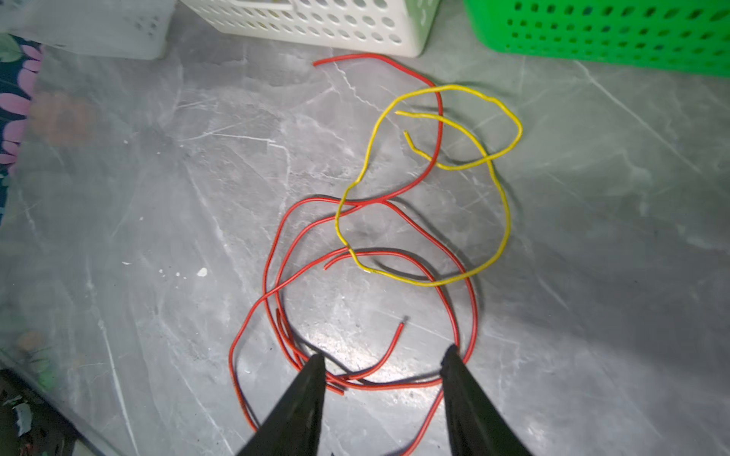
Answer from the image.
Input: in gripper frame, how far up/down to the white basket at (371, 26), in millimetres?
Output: 123 millimetres up
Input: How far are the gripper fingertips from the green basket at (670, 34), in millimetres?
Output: 191 millimetres
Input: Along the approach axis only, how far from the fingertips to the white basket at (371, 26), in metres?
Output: 0.155 metres
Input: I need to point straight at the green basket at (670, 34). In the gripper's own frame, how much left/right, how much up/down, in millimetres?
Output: 135 millimetres right, 108 millimetres up
